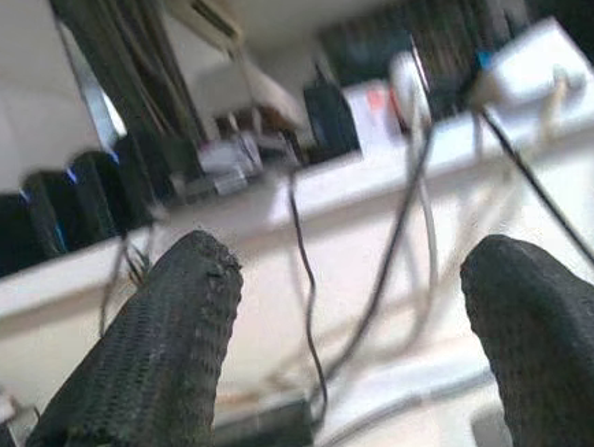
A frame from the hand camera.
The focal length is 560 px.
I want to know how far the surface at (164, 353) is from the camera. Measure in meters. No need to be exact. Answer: Depth: 0.07 meters.
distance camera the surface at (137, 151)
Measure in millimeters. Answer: About 589 millimeters.
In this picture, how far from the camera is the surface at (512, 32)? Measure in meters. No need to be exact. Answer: I'd estimate 0.45 meters.
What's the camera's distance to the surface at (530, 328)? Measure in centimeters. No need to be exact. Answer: Around 8 centimeters.
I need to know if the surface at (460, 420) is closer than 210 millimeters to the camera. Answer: no
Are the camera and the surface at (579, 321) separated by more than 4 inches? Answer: no
